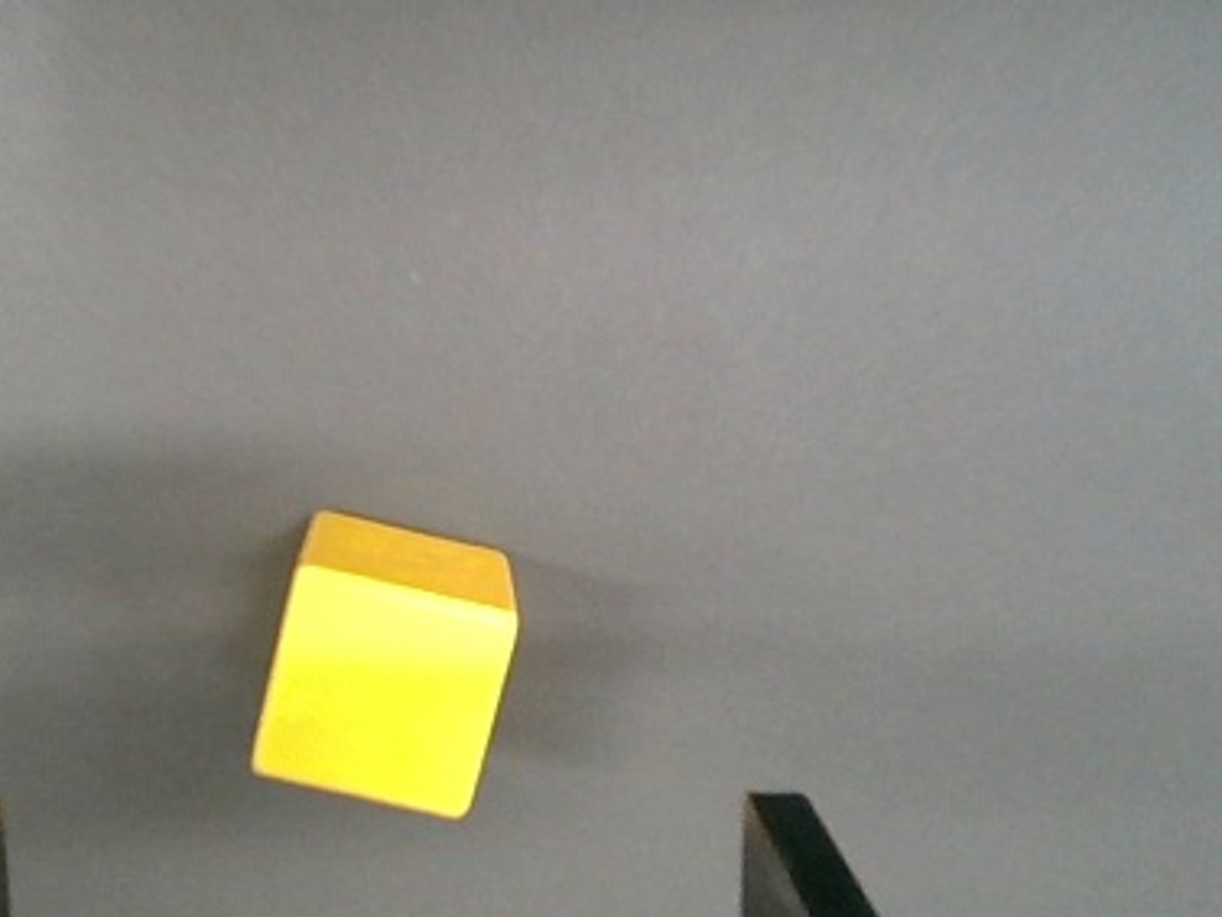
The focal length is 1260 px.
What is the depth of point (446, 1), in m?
0.300
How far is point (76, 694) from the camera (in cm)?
32.2
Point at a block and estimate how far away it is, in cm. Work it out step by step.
Position in the image: (385, 668)
Edge pixels: (360, 797), (421, 534)
Apparent span = sqrt((421 - 360)**2 + (797 - 534)**2) = 270 px
Real span ~ 6.2 cm
Distance from the camera = focal length * real span / apparent span = 1260 * 6.2 / 270 = 28.9 cm
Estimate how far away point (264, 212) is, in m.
0.306
